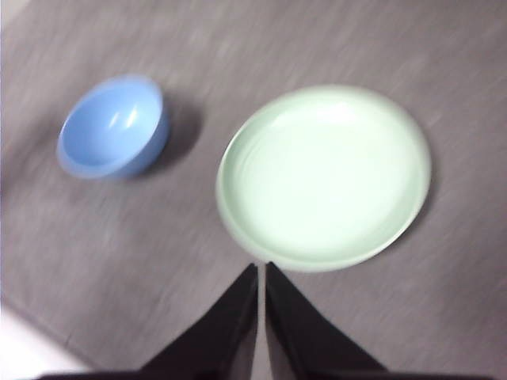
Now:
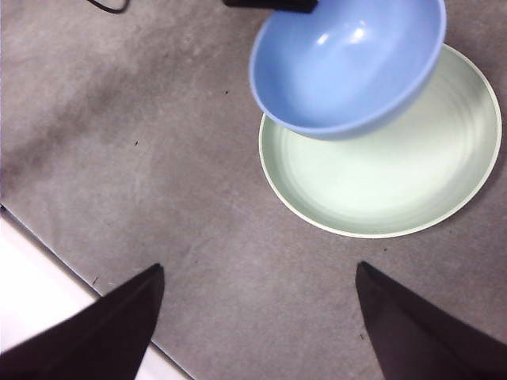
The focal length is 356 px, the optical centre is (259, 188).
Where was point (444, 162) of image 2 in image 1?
[381, 195]
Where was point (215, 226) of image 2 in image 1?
[183, 271]
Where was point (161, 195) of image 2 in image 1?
[130, 247]
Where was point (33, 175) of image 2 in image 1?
[3, 238]
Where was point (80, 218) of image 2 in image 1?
[50, 276]
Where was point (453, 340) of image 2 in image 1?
on the gripper
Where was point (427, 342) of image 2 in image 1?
on the gripper
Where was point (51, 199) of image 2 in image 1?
[21, 260]
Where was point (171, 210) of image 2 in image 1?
[140, 260]
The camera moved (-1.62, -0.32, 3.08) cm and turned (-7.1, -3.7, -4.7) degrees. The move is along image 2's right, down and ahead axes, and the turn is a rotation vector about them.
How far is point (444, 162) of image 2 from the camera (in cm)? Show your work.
Match in image 1: (381, 195)
Lens distortion: small
With the camera's turn undone = (381, 195) rotated by (7.1, 3.7, 4.7) degrees = (409, 162)
Disparity in x = 409 − 444 = -35 px
Pixels from centre = 409 − 259 = 150 px
Depth = (focal length × move right − pixels from centre × move ahead) ÷ disparity = (356 × (-1.62) − 150 × 3.08) ÷ (-35) = (-576.72 − 462) ÷ (-35) = -1038.72 ÷ (-35) = 29.7 cm
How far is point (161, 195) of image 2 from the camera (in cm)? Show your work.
Match in image 1: (130, 247)
Lens distortion: small
With the camera's turn undone = (130, 247) rotated by (7.1, 3.7, 4.7) degrees = (154, 192)
Disparity in x = 154 − 161 = -7 px, too small to triangulate
Depth by eye ≈ 38.4 cm
